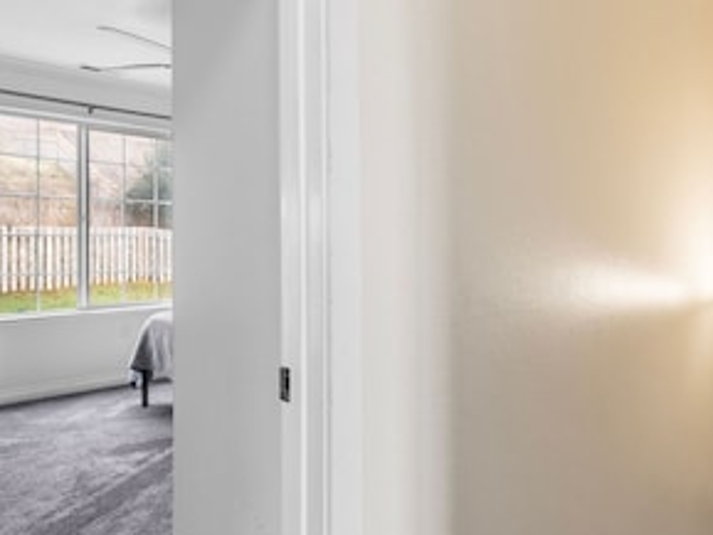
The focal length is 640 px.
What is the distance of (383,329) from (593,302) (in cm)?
80

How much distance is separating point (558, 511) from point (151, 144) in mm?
5123

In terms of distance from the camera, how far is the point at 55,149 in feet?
17.2

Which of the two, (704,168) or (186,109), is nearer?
(186,109)

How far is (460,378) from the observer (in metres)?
1.24

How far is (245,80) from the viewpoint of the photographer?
4.95ft

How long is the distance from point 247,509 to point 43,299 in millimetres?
4283

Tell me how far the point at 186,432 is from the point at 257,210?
2.24ft

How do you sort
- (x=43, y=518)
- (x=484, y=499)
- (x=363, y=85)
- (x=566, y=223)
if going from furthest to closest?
1. (x=43, y=518)
2. (x=566, y=223)
3. (x=484, y=499)
4. (x=363, y=85)

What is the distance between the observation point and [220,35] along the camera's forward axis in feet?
5.21

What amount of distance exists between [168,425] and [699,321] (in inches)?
130

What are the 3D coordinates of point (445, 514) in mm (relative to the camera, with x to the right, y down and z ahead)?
(176, 469, 1213)

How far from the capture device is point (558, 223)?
1497 millimetres

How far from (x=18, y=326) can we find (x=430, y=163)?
4.68 m

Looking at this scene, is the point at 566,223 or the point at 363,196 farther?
the point at 566,223

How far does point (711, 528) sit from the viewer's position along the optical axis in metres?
2.47

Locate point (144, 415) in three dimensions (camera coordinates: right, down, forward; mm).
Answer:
(-1441, 1021, 4598)

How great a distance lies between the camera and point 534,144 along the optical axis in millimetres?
1405

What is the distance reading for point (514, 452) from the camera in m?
1.36

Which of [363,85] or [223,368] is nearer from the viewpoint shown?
[363,85]

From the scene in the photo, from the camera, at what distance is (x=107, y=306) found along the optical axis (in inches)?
218

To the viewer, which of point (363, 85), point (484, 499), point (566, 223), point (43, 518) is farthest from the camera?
point (43, 518)

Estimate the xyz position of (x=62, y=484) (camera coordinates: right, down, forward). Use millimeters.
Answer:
(-1452, 1087, 3379)
